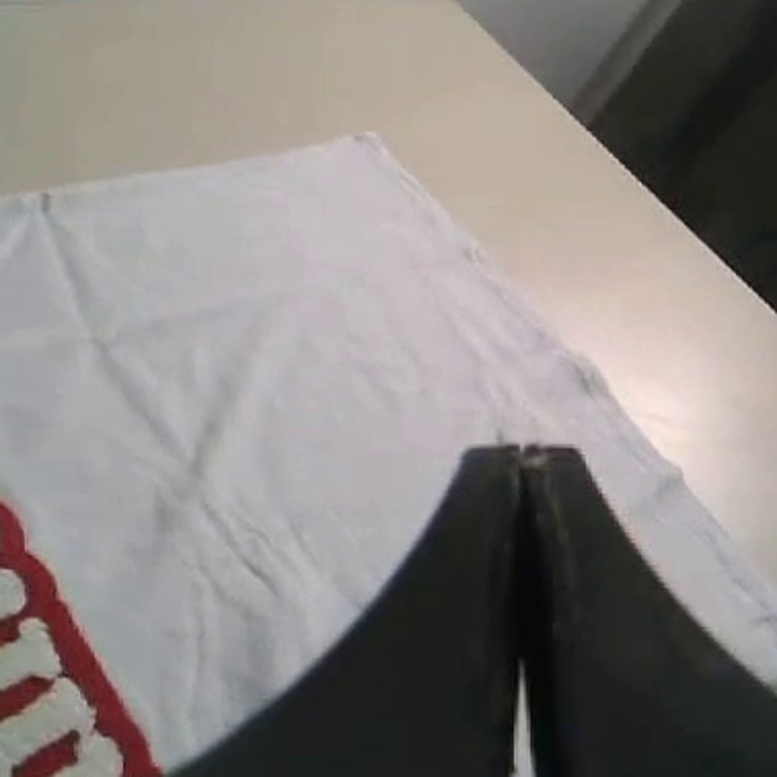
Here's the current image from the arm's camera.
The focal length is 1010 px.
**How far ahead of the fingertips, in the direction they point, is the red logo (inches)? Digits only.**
8

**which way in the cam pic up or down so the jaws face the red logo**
down

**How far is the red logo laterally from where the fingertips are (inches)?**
8 left

